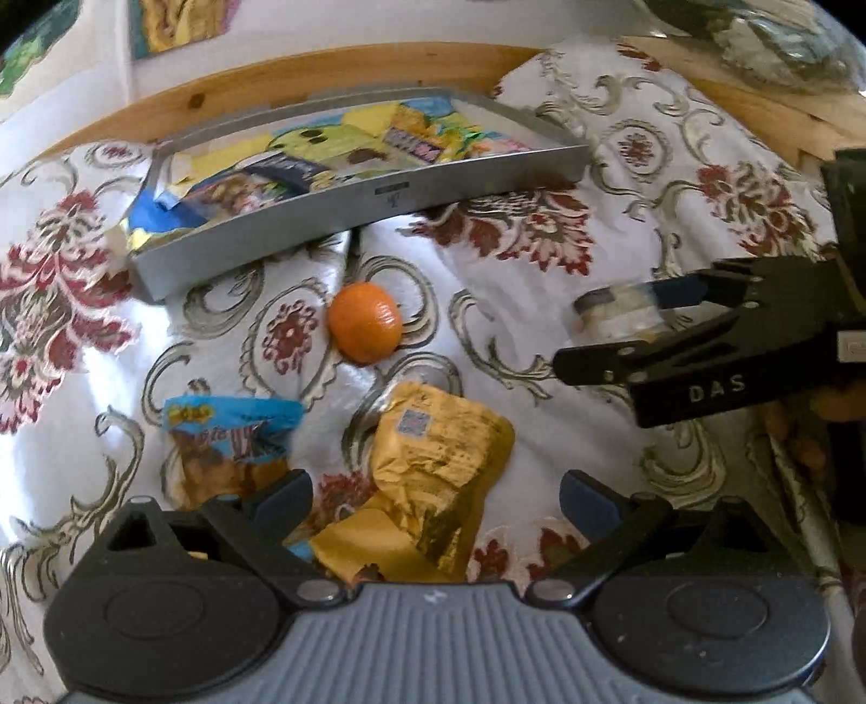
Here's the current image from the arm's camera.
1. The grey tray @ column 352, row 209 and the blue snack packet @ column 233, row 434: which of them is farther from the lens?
grey tray
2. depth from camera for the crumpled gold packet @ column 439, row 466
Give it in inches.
6.4
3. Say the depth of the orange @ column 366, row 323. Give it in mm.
174
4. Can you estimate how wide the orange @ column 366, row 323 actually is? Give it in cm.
3.4
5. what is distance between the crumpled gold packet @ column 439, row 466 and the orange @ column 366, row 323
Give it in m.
0.069
